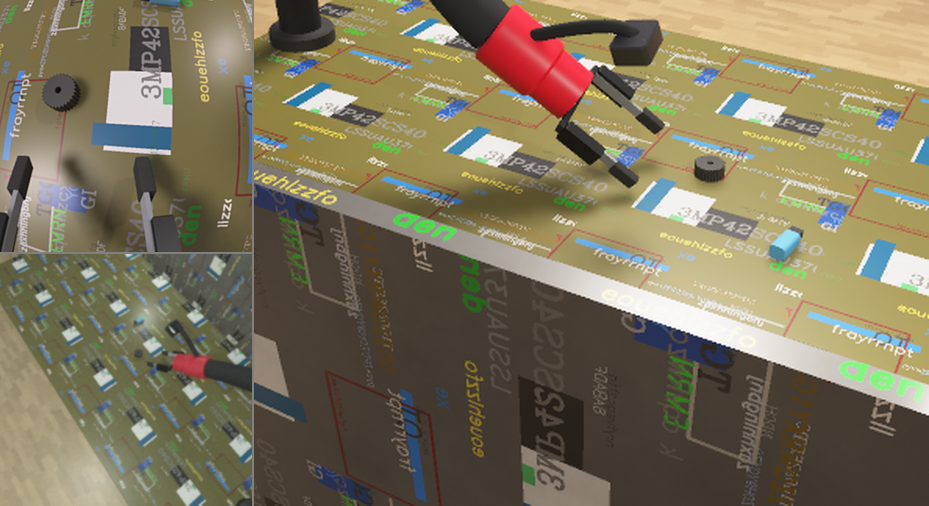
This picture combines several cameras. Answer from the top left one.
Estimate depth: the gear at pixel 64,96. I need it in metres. Approx. 0.162 m.
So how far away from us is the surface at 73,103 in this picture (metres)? Approx. 0.170 m.
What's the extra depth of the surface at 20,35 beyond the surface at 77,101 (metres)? Approx. 0.028 m.
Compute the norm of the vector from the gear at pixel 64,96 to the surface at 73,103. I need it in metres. Approx. 0.011 m.
